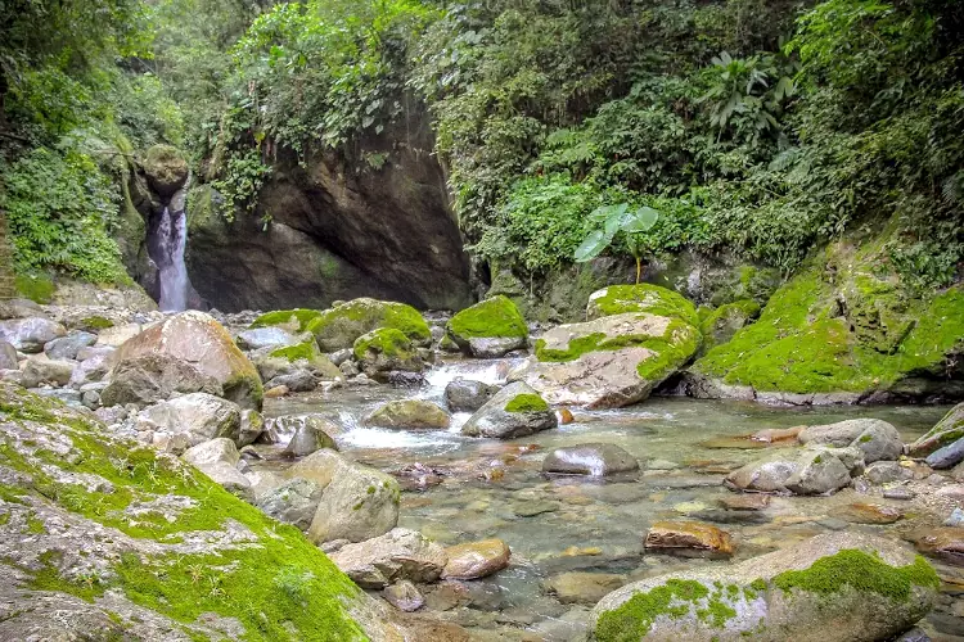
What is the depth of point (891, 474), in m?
4.414
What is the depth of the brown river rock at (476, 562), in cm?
337.7
